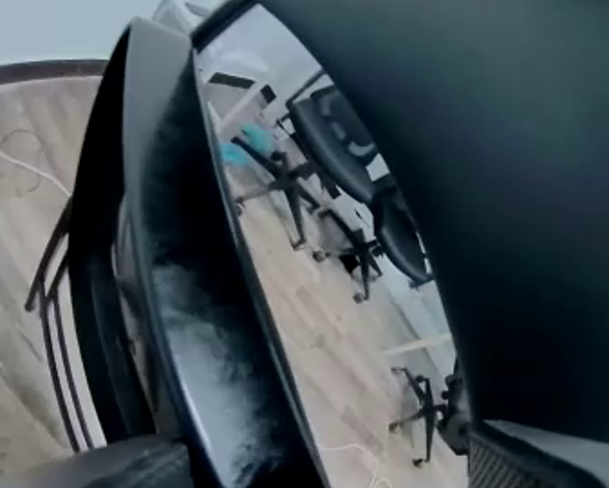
Along the viewing direction, how far away is the surface at x=430, y=400?
A. 9.5 feet
B. 2.6 feet
C. 18.1 feet
D. 4.9 feet

D. 4.9 feet

closer one? the surface at x=365, y=378 / the surface at x=318, y=431
A. the surface at x=318, y=431
B. the surface at x=365, y=378

A. the surface at x=318, y=431

What's the as-the-crow-flies distance from the surface at x=277, y=320 to the surface at x=335, y=338?
A. 0.4 feet
B. 1.3 feet
C. 0.8 feet

B. 1.3 feet

How far off is the surface at x=239, y=109 from the surface at x=365, y=378?
A. 5.2 feet
B. 2.7 feet
C. 9.8 feet
D. 1.4 feet

A. 5.2 feet

What's the depth to the surface at x=277, y=320?
A. 2.2 feet
B. 3.8 feet
C. 6.4 feet
D. 1.3 feet

B. 3.8 feet

